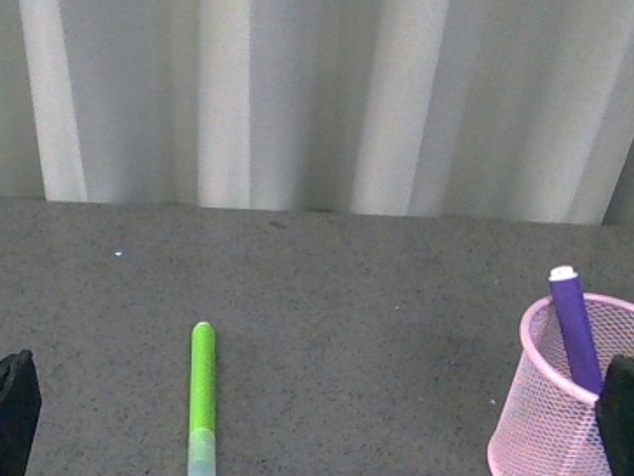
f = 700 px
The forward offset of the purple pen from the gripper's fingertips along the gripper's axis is 21.8cm.
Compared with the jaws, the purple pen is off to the right.
